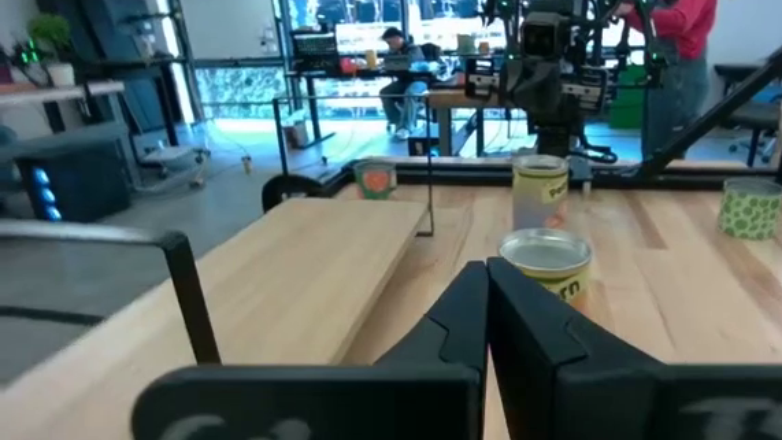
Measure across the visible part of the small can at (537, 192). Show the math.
True size ~ 6.4 cm
Endpoints: (512, 192), (567, 192)
Apparent size = 567 - 512 = 55 px
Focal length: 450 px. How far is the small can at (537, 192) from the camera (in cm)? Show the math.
Depth = focal length * true size / apparent size = 450 * 6.4 / 55 = 52.4 cm
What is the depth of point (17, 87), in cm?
280.4
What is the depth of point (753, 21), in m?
3.769
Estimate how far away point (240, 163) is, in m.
4.011
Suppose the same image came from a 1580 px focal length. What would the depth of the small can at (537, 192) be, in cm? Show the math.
Depth = focal length * true size / apparent size = 1580 * 6.4 / 55 = 183.9 cm
